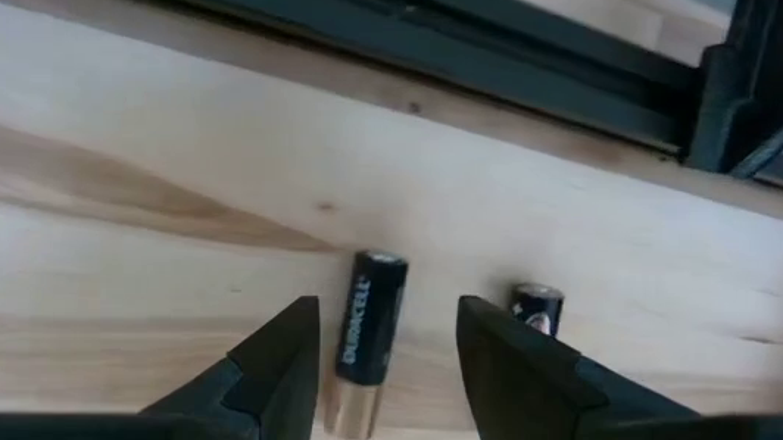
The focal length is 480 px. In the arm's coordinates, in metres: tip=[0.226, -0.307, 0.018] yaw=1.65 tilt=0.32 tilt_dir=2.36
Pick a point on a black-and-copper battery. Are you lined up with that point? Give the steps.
Black-and-copper battery: pixel (365, 337)
Spot straight below the gripper: (370, 301)
Error right in the picture ≈ -0.001 m
Error up in the picture ≈ -0.010 m
Picture right, in the arm's axes = (cos(yaw), sin(yaw)) = (cos(1.65), sin(1.65)) = (-0.079, 0.997)
Picture up, in the arm's axes = (-sin(yaw), cos(yaw)) = (-0.997, -0.079)
Move = error right × picture right + error up × picture up = -0.001 × (-0.079, 0.997) + (-0.010) × (-0.997, -0.079) = (0.010, 0.000) m
New position = tip + move = (0.226, -0.307) + (0.010, 0.000) = (0.236, -0.307) m
Distance to move = √(0.010² + 0.000²) = 0.010 m
Lined up (within 0.02 m)? 0.010 < 0.02, so yes
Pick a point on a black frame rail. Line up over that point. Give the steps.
Black frame rail: pixel (499, 36)
Spot straight below the gripper: (370, 301)
Error right in the picture ≈ 0.028 m
Error up in the picture ≈ 0.064 m
Picture right, in the arm's axes = (cos(yaw), sin(yaw)) = (cos(1.65), sin(1.65)) = (-0.079, 0.997)
Picture up, in the arm's axes = (-sin(yaw), cos(yaw)) = (-0.997, -0.079)
Move = error right × picture right + error up × picture up = 0.028 × (-0.079, 0.997) + 0.064 × (-0.997, -0.079) = (-0.066, 0.023) m
New position = tip + move = (0.226, -0.307) + (-0.066, 0.023) = (0.160, -0.284) m
Distance to move = √((-0.066)² + 0.023²) = 0.070 m
Lined up already (within 0.02 m)? 0.070 ≥ 0.02, so no
